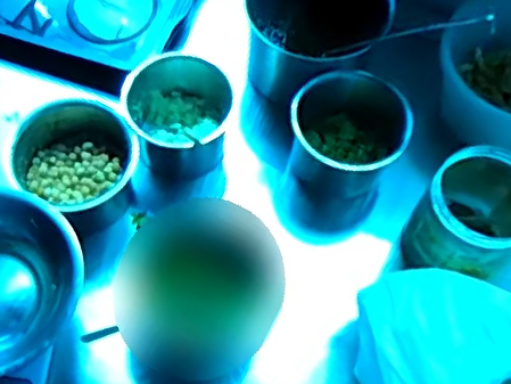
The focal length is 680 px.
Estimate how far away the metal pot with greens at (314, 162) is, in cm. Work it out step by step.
Endpoints: (337, 70), (337, 239)
Real size ≈ 19.2 cm
Apparent size = 239 - 70 = 169 px
Distance = focal length · real size / apparent size = 680 · 19.2 / 169 = 77.3 cm
